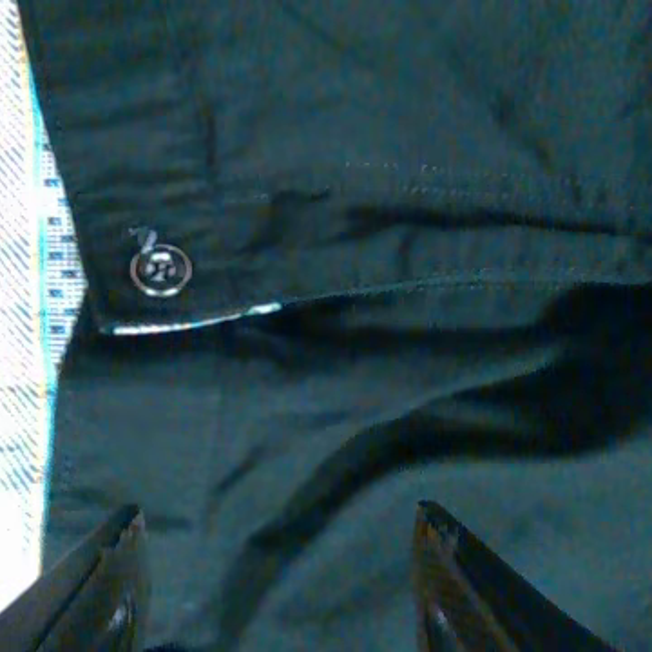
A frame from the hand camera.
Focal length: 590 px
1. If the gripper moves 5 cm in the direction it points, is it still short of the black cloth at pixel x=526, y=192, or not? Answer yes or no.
Yes.
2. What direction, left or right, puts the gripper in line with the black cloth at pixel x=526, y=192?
Right.
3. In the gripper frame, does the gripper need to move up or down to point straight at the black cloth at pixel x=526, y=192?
Up.
